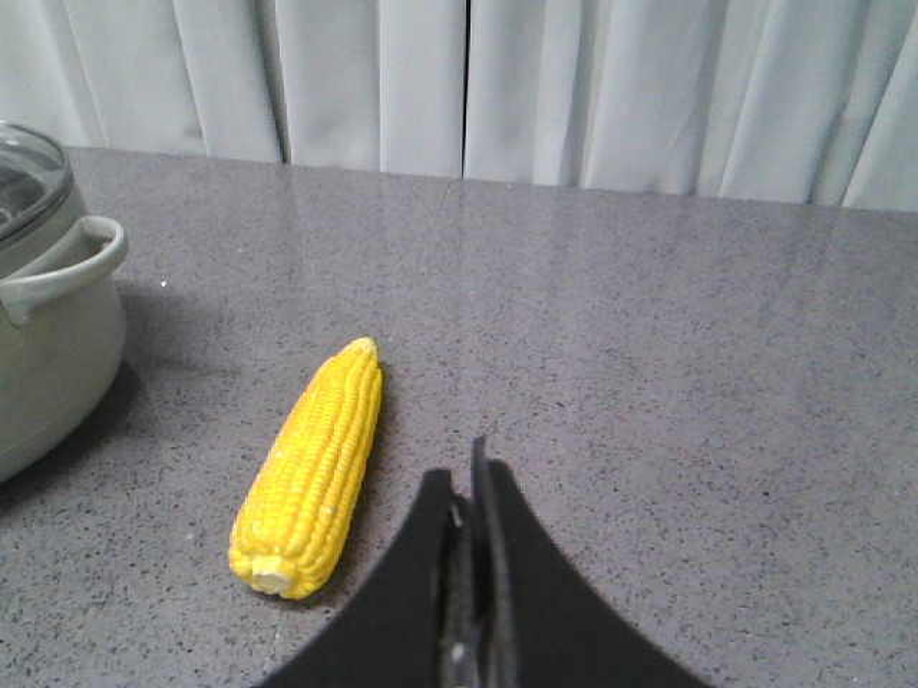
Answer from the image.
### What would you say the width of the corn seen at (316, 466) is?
To grasp the corn seen at (316, 466), the gripper must open about 49 mm.

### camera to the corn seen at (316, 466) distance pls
The corn seen at (316, 466) lies at roughly 342 mm from the camera.

